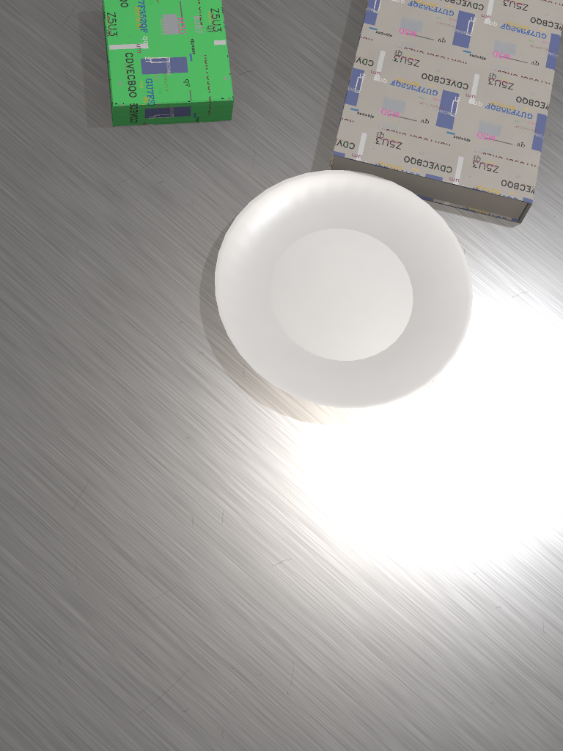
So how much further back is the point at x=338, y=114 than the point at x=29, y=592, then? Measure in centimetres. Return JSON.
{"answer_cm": 12.7}
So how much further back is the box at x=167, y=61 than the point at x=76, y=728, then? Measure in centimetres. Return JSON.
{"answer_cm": 12.0}
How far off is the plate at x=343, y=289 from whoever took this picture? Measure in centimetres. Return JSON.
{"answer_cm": 83.8}
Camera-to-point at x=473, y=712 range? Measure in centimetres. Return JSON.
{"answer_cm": 76.0}
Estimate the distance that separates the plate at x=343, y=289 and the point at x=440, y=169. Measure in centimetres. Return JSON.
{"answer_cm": 9.7}
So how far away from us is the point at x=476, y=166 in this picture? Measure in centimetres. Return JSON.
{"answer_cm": 85.0}
